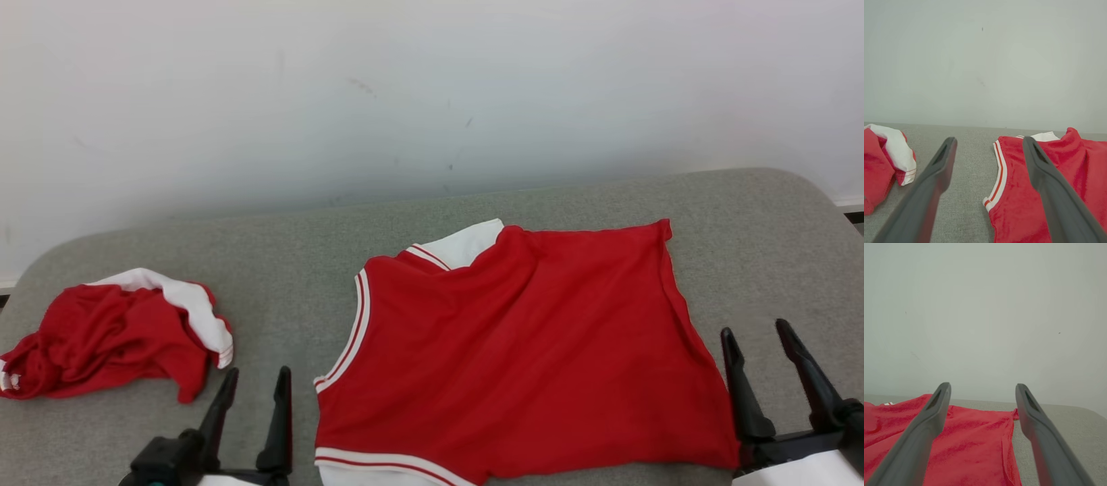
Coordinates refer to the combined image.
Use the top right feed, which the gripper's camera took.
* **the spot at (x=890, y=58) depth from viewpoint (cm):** 49.7
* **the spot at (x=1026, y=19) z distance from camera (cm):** 52.8
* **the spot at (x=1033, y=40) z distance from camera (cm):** 55.8
